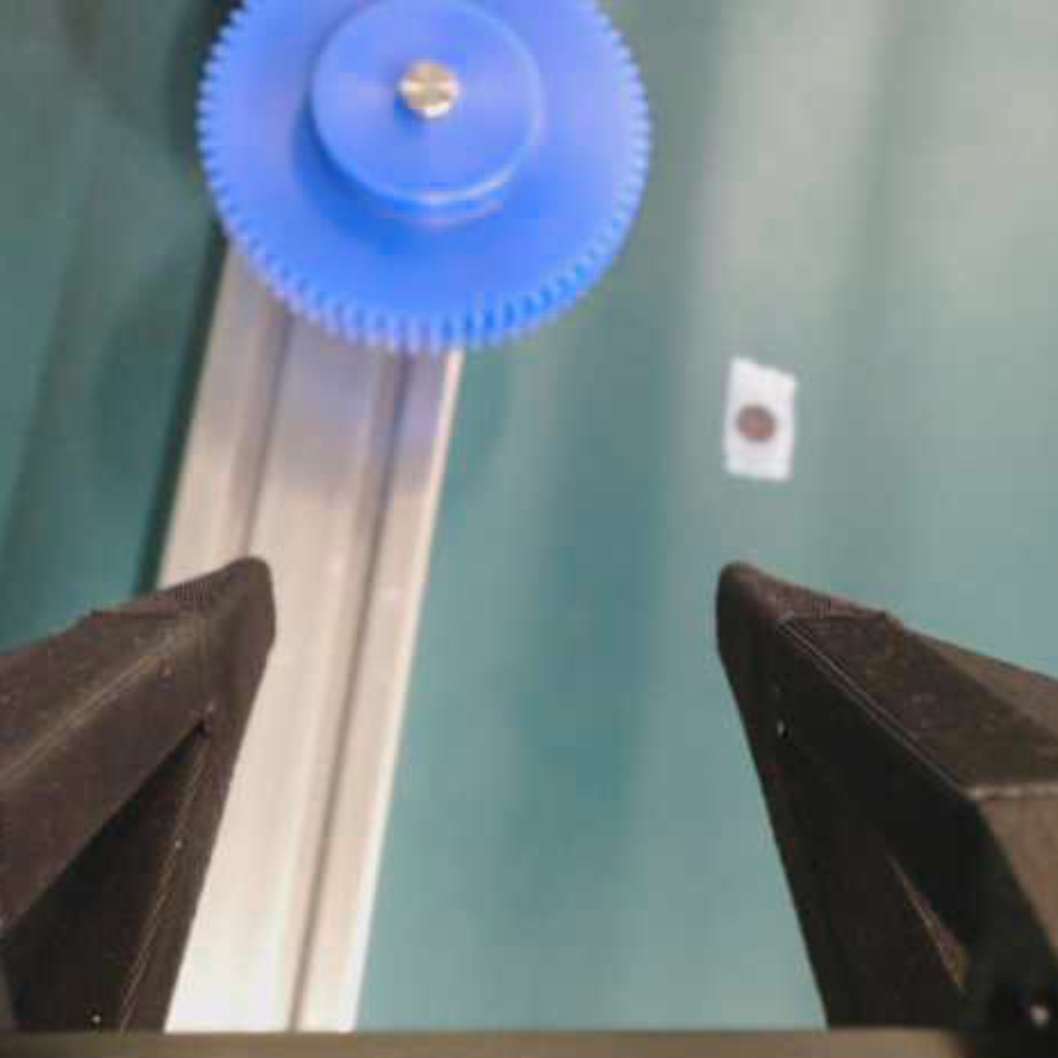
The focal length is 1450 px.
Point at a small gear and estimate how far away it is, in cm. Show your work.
Pixel: (426, 164)
Edges: (208, 176), (645, 176)
Span in pixels = 645 - 208 = 437 px
True span ≈ 9.5 cm
Distance = focal length * true span / span in pixels = 1450 * 9.5 / 437 = 31.5 cm
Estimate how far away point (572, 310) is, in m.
0.389
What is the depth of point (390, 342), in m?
0.312
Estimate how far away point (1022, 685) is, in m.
0.107
